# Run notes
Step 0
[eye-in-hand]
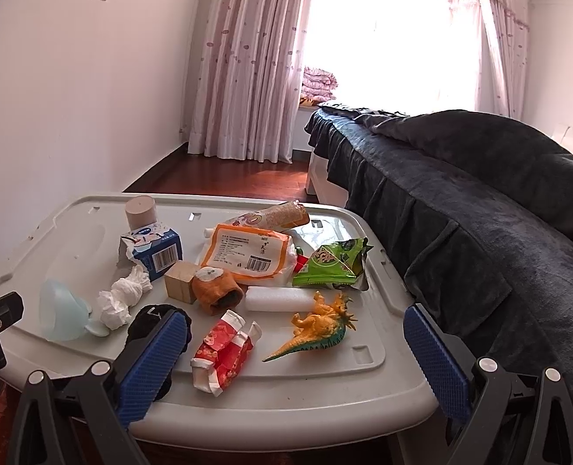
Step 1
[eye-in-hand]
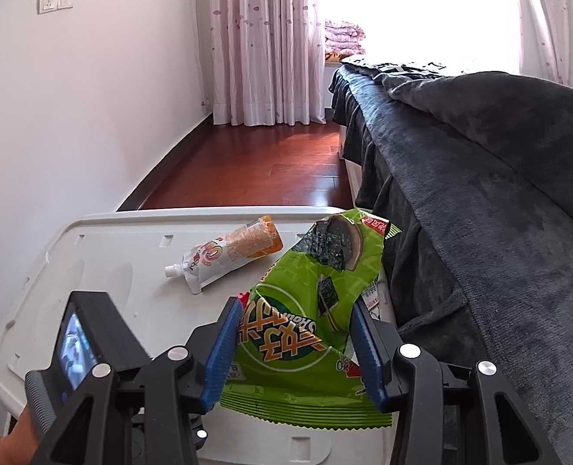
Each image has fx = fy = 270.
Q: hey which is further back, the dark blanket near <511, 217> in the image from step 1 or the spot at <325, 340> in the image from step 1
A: dark blanket near <511, 217> in the image from step 1
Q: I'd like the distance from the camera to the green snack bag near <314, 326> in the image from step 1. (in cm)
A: 10.3
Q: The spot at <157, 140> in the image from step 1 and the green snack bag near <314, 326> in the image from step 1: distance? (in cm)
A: 143.1
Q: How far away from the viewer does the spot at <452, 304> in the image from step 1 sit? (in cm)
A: 16.9
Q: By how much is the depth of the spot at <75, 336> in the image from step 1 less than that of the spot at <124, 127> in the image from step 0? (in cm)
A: 90.5
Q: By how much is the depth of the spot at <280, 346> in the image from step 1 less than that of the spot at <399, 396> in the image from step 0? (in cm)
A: 10.8
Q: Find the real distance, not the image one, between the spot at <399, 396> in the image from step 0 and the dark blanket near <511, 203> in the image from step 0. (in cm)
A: 35.6
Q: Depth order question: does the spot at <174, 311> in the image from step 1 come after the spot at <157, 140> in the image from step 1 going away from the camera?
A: no
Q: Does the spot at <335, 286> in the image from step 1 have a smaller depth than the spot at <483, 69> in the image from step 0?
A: yes
